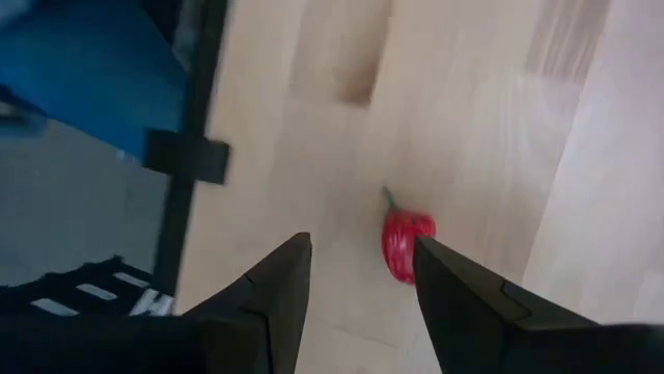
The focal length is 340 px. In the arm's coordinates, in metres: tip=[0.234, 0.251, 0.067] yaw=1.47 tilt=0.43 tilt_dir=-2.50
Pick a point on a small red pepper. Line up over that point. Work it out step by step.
Small red pepper: at (407, 224)
Going straight down, the gripper lands at: (388, 222)
Gap right in the picture ≈ 0.009 m
Gap up in the picture ≈ 0.001 m
Picture right, in the arm's axes = (cos(yaw), sin(yaw)) = (cos(1.47), sin(1.47)) = (0.101, 0.995)
Picture up, in the arm's axes = (-sin(yaw), cos(yaw)) = (-0.995, 0.101)
Move = gap right · picture right + gap up · picture up = 0.009 · (0.101, 0.995) + 0.001 · (-0.995, 0.101) = (0.000, 0.009) m
Goal = tip + move = (0.234, 0.251) + (0.000, 0.009) = (0.234, 0.260) m
Distance to move = √(0.000² + 0.009²) = 0.009 m
Already lined up (within 0.02 m)? 0.009 < 0.02, so yes
